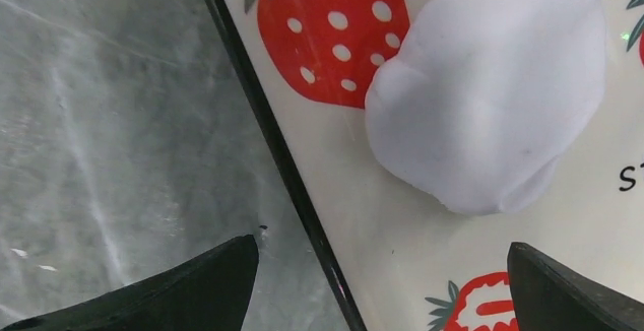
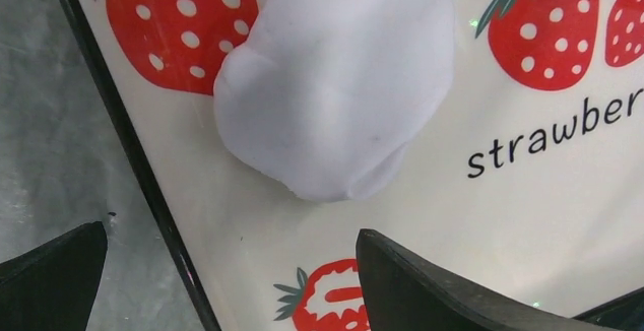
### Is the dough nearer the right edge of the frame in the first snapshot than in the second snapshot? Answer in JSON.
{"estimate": "yes"}

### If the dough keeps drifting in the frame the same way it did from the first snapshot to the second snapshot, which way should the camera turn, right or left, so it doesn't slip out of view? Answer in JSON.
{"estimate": "left"}

